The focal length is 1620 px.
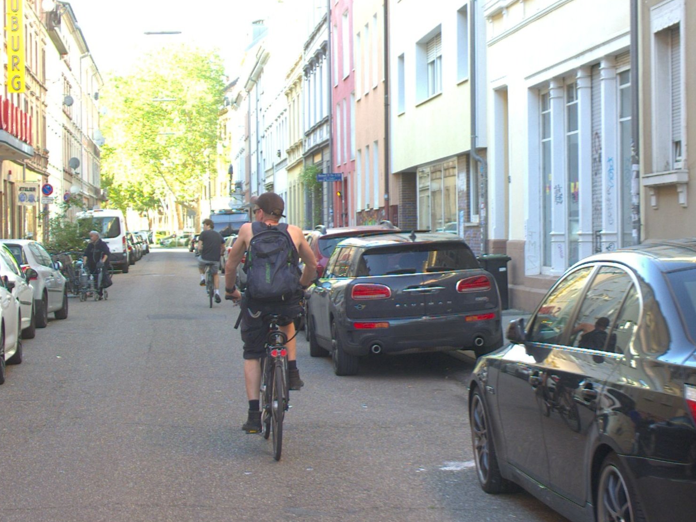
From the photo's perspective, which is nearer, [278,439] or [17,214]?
[278,439]

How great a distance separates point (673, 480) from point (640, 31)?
15.1 m

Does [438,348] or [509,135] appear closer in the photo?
[438,348]

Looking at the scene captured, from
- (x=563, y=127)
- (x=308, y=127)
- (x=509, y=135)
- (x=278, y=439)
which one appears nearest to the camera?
(x=278, y=439)

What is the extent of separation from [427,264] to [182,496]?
783 cm

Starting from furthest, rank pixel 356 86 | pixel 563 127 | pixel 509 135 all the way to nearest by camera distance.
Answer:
pixel 356 86 > pixel 509 135 > pixel 563 127

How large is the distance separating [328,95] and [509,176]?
3628cm

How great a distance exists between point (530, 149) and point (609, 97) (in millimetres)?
4285

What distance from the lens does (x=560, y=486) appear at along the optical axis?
8.60 m

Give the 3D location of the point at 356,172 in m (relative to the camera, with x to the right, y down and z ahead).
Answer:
(0.26, -2.82, 51.88)

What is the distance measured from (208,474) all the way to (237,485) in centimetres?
39

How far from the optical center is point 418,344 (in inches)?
650

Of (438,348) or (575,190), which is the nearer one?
(438,348)

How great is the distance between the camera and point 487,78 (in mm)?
29534

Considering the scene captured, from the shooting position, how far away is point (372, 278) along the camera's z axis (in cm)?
1665

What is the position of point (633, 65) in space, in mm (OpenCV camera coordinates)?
(3807, -2584, 21577)

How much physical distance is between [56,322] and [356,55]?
95.1 feet

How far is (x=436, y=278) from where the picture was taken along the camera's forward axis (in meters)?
16.6

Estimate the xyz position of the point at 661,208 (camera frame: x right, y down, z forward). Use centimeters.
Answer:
(383, -64, 1981)

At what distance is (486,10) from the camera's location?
29.4 m

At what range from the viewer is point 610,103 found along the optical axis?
22.9 m

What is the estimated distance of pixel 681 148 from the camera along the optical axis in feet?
63.0

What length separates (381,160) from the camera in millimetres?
46015
